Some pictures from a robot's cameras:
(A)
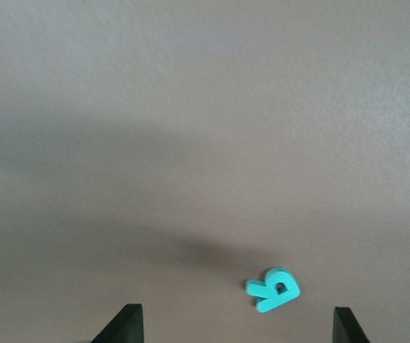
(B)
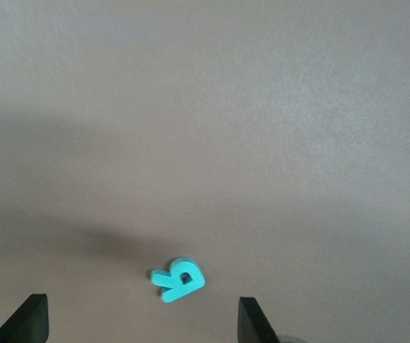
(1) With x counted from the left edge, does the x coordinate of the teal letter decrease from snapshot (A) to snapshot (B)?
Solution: Yes
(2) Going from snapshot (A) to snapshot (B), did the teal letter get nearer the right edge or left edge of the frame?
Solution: Left edge
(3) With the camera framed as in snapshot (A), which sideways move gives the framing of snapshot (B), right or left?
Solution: Right
